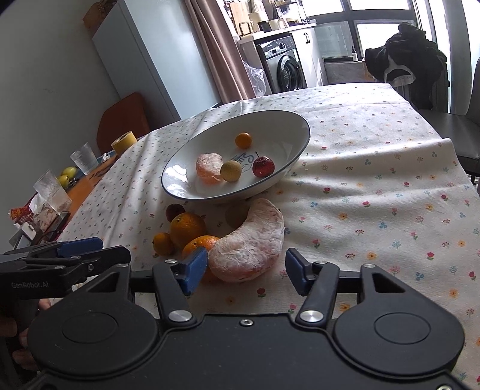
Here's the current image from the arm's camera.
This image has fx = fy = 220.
Prompt: Which sits closer to the camera, the yellow tape roll at x=127, y=140 or the peeled pomelo segment at x=209, y=164, in this frame?
a. the peeled pomelo segment
b. the yellow tape roll
Response: a

Prompt: Need to know the nearer one: the soft peeled segment at x=240, y=256 or the white plate at x=280, y=134.
a. the soft peeled segment
b. the white plate
Response: a

Prompt: how wide the soft peeled segment at x=240, y=256 is?
a. 0.7 cm
b. 1.3 cm
c. 2.3 cm
d. 4.2 cm
Response: d

